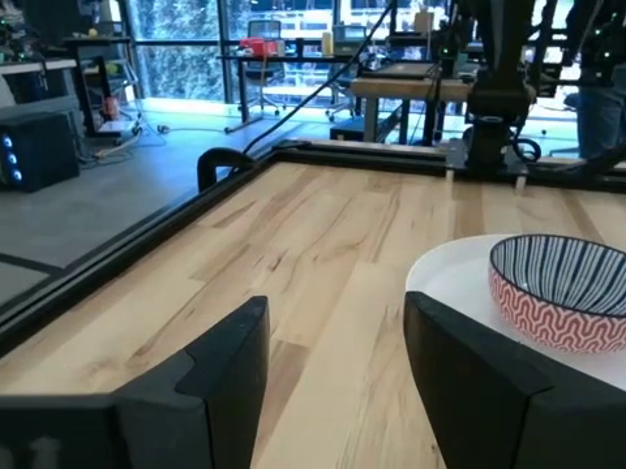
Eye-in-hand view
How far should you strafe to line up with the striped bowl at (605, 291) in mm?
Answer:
Right by 243 millimeters.
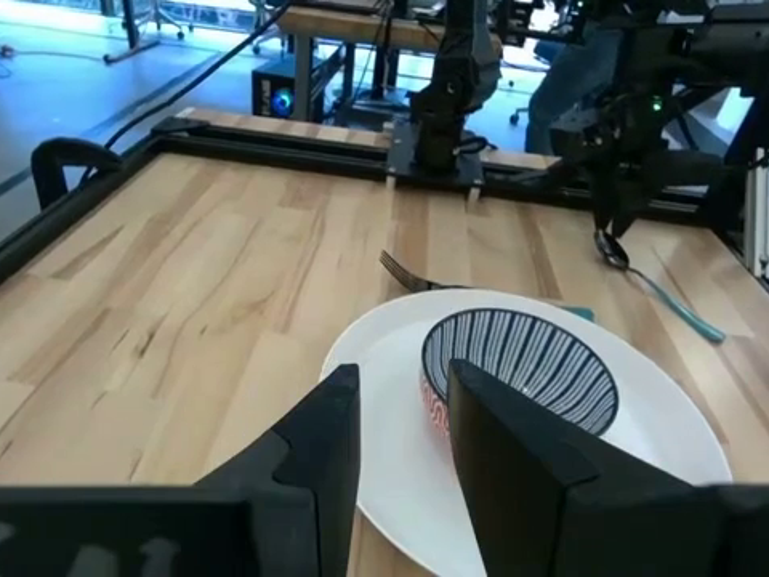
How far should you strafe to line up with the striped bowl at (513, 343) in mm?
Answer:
Right by 102 millimeters.
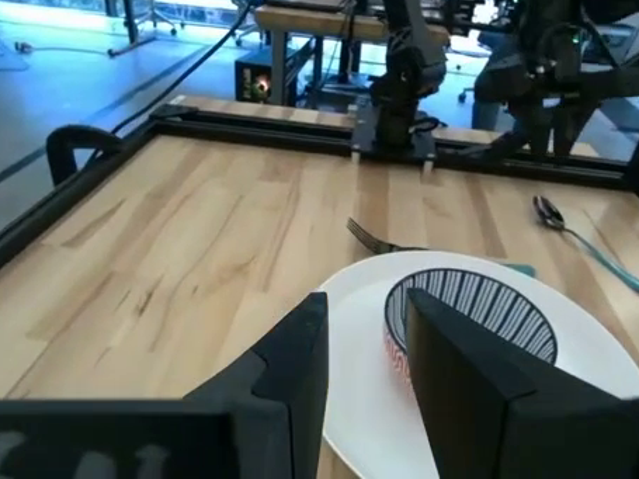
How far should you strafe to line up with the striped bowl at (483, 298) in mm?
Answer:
Right by 119 millimeters.
